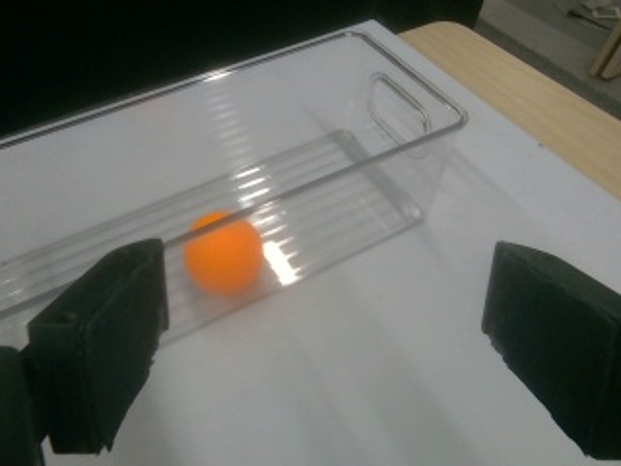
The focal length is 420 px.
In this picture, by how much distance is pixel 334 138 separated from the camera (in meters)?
0.296

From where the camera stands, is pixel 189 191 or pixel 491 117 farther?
pixel 491 117

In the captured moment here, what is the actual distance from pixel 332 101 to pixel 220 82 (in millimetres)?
81

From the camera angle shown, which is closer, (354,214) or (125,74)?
(354,214)

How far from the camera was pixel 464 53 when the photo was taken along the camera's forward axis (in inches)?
15.74

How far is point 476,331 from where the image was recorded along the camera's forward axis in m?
0.215

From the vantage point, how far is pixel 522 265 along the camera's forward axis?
8.8 cm

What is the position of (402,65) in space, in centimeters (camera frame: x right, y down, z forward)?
(4.9, -8.9, 22.7)

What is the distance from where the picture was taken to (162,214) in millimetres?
255

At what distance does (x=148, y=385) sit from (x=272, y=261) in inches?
3.28

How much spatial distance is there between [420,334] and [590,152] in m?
0.217

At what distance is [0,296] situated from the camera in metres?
0.220

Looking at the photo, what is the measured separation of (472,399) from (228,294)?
0.124 meters

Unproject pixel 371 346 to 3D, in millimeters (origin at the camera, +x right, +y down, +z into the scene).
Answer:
(30, 56, 209)

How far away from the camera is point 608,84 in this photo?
149.2 cm

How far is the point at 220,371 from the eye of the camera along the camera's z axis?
200mm

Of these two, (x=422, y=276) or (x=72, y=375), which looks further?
(x=422, y=276)
